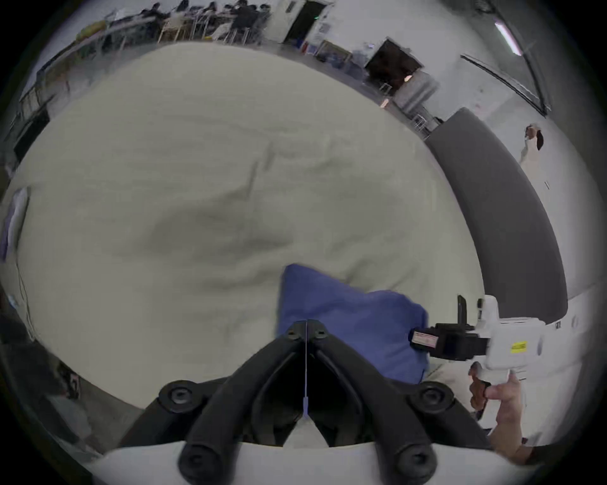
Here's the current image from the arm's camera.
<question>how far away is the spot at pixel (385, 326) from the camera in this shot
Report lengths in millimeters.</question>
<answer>244</answer>
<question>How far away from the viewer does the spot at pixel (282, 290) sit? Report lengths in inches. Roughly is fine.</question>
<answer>8</answer>
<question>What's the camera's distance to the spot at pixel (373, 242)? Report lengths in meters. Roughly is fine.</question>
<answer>0.32</answer>
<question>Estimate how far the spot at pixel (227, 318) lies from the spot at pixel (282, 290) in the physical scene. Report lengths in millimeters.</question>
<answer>73</answer>
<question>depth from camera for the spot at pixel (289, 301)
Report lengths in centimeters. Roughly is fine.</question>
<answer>21</answer>
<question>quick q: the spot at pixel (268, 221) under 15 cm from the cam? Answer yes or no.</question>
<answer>No.</answer>
